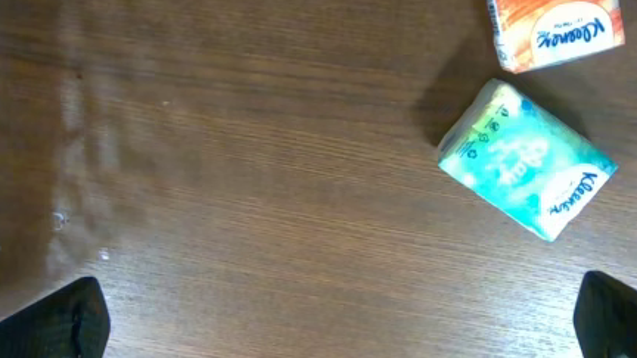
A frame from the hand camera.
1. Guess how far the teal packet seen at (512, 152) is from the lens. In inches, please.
9.3 inches
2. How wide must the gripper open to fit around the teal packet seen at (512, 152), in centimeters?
5.2 centimeters
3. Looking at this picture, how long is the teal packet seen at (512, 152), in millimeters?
75 millimeters
